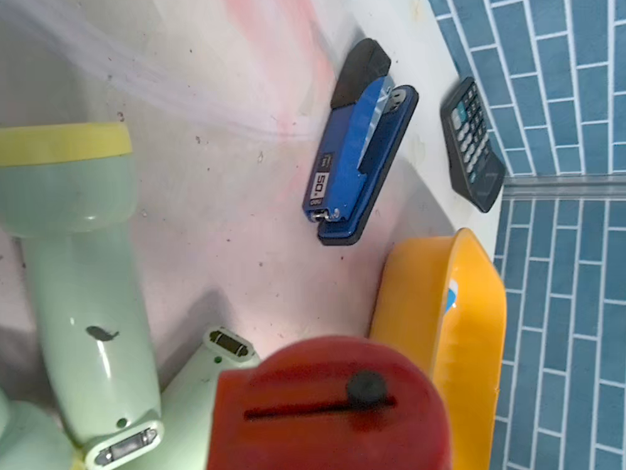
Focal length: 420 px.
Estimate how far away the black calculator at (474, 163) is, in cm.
52.7
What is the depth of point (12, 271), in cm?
15.9
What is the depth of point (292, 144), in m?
0.29
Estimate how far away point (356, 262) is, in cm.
36.7
